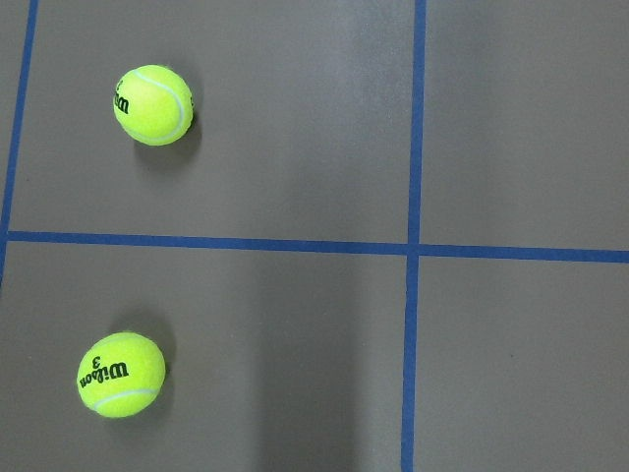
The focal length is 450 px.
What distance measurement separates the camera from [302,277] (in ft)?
1.33

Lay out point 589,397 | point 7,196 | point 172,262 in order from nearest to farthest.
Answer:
point 589,397, point 172,262, point 7,196

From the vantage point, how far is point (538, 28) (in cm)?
39.8

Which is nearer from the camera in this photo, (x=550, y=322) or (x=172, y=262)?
(x=550, y=322)

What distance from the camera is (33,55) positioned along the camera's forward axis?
1.547 ft

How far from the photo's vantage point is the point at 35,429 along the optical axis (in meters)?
0.43

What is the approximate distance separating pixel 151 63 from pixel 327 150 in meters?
0.20

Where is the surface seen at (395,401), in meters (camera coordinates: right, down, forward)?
(0.068, 0.141, 0.383)

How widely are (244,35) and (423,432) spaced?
39.5cm

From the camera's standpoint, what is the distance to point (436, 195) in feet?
1.30

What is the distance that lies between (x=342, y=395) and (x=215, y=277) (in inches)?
6.06

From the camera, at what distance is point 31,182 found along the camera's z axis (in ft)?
1.50

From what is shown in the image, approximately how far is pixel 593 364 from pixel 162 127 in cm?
40.6

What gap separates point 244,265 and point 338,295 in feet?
0.30

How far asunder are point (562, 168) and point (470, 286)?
0.416 feet

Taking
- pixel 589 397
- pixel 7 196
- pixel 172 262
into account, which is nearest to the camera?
pixel 589 397

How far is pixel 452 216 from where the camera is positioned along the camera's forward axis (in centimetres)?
39.2

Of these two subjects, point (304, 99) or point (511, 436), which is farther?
point (304, 99)

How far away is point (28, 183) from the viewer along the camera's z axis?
0.46 metres

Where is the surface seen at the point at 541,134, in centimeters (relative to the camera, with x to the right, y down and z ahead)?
(19.4, -8.6, 38.8)

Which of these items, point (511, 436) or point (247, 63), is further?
point (247, 63)

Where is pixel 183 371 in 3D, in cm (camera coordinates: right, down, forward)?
(-12.0, 12.5, 41.2)

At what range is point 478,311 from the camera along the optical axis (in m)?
0.38
